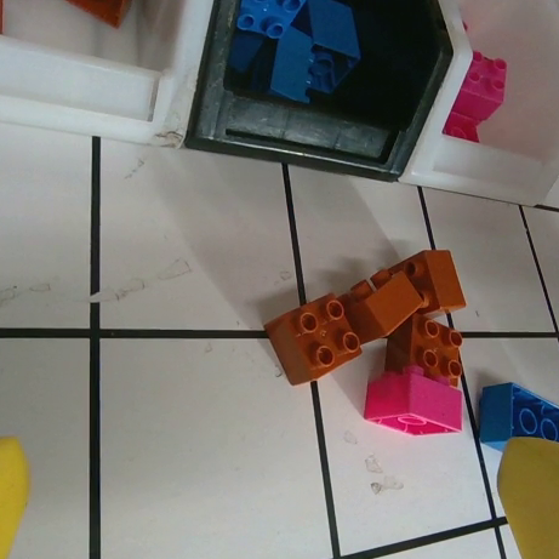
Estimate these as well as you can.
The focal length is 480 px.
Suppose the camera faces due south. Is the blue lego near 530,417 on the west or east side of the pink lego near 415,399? west
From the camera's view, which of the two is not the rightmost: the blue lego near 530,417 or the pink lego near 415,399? the pink lego
